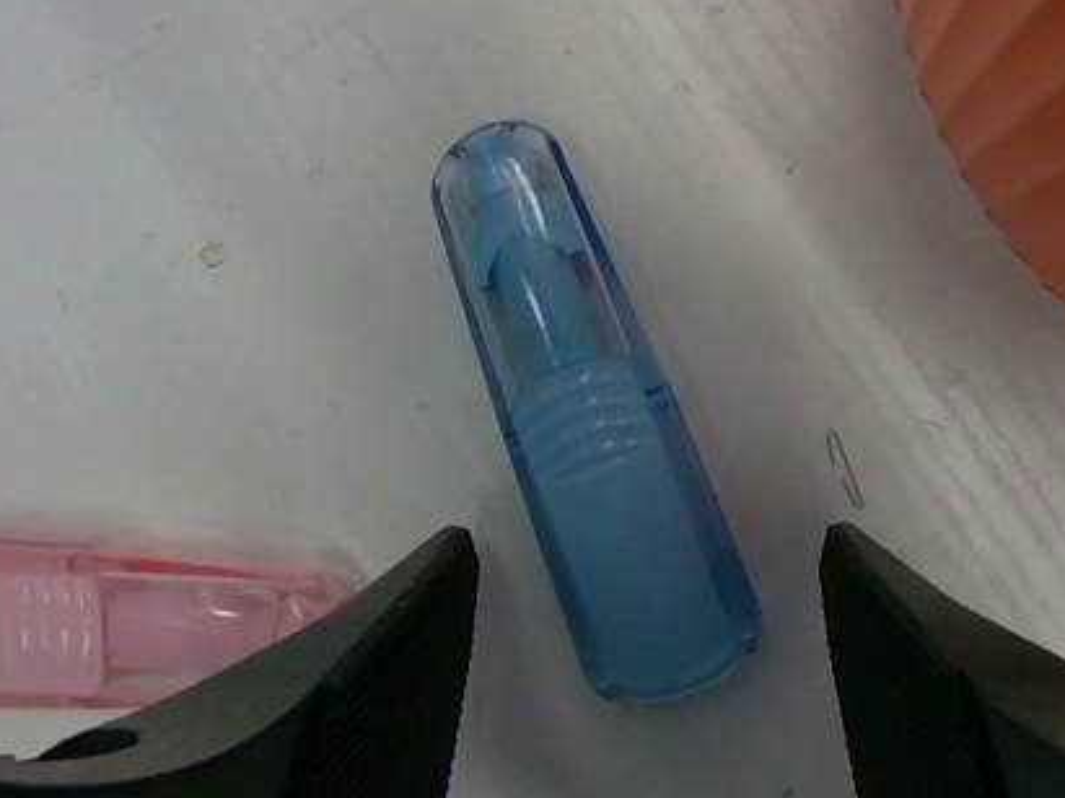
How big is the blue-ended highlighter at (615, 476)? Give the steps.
Physical size ≈ 8.4 cm
Edge pixels: (496, 125), (690, 694)
Size in the image = √((690 - 496)² + (694 - 125)²) = 601 px
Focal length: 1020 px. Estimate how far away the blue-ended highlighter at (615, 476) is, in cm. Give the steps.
Distance = focal length · physical size / size in the image = 1020 · 8.4 / 601 = 14.3 cm
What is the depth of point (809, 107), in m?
0.148
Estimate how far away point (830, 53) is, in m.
0.147
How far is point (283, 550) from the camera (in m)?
0.160
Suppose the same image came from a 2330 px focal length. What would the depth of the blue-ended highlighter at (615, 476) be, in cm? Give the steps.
Distance = focal length · physical size / size in the image = 2330 · 8.4 / 601 = 32.6 cm
